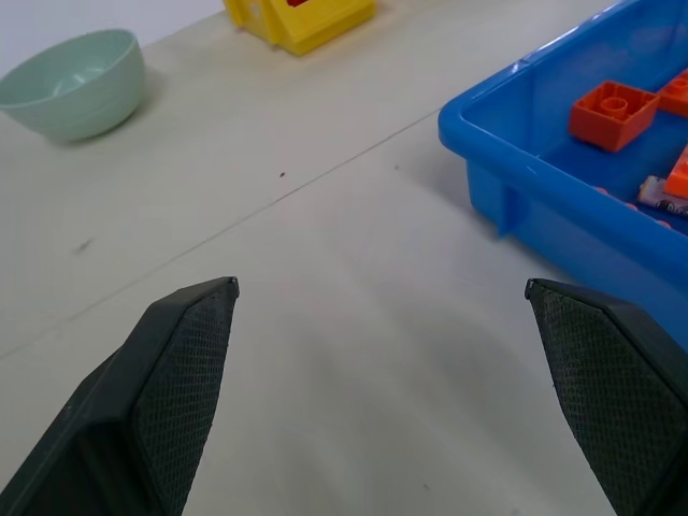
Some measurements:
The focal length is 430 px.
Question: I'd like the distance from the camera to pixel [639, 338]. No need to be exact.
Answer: It's 66 mm away.

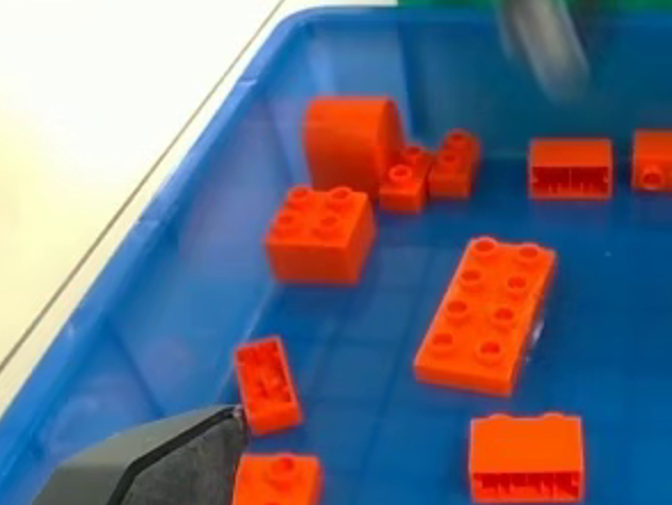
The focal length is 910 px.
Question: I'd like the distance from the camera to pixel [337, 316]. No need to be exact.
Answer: It's 307 mm away.

